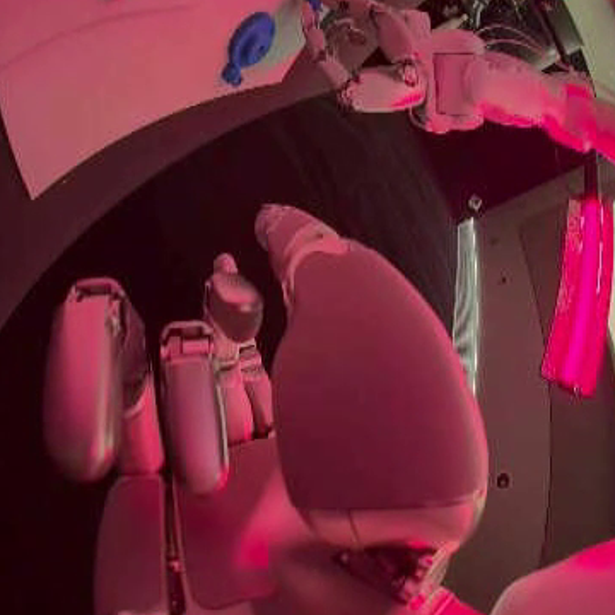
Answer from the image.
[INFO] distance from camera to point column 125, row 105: 12.7 cm
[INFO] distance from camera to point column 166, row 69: 13.6 cm
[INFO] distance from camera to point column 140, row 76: 11.9 cm
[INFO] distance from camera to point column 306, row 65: 35.9 cm
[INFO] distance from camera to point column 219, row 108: 28.6 cm
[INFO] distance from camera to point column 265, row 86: 33.0 cm
